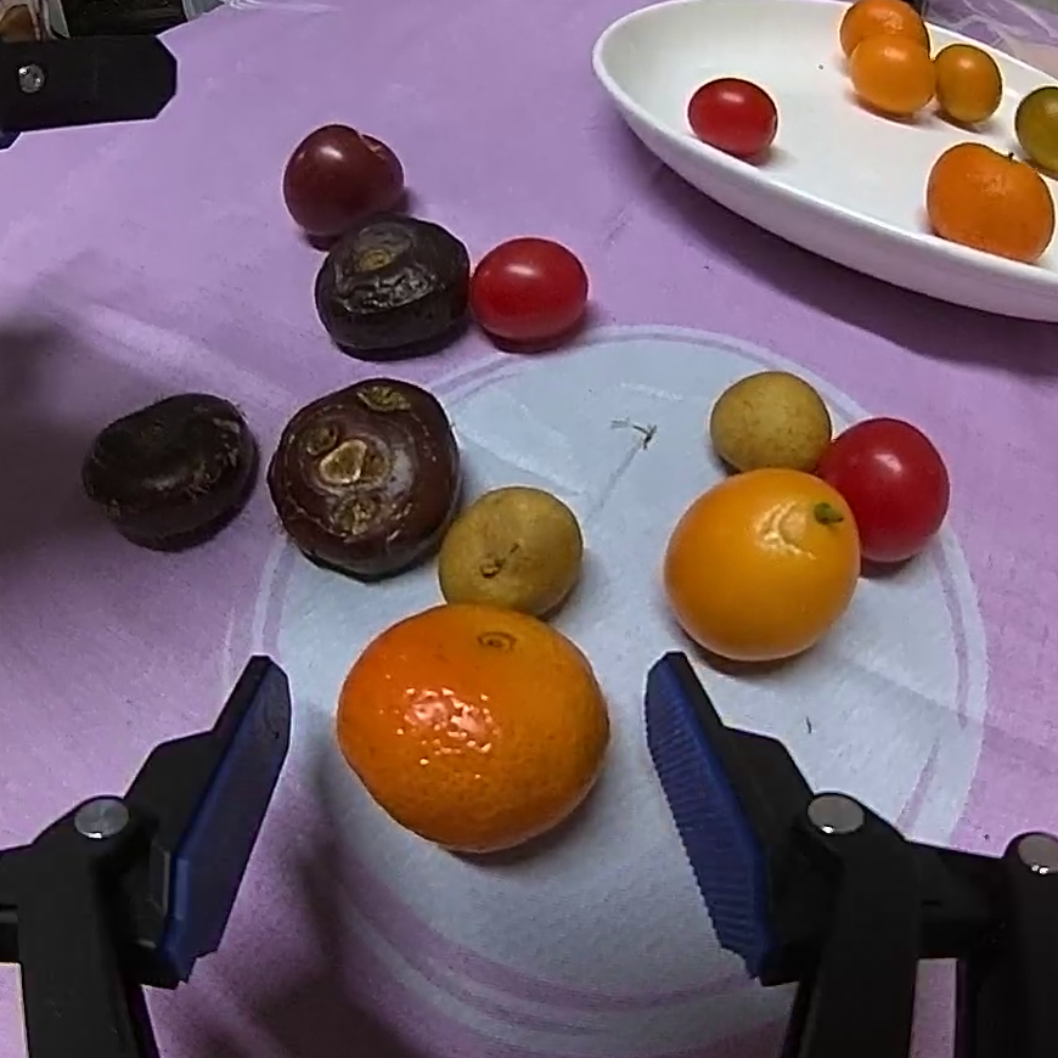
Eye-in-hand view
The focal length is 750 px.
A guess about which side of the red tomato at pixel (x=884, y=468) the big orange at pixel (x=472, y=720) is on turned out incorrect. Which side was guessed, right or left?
Right

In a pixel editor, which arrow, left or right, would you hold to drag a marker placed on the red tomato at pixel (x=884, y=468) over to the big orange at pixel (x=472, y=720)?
Left

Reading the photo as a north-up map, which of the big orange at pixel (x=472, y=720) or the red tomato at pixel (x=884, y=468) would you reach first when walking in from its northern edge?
The red tomato

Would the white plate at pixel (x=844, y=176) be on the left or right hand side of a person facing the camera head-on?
Left

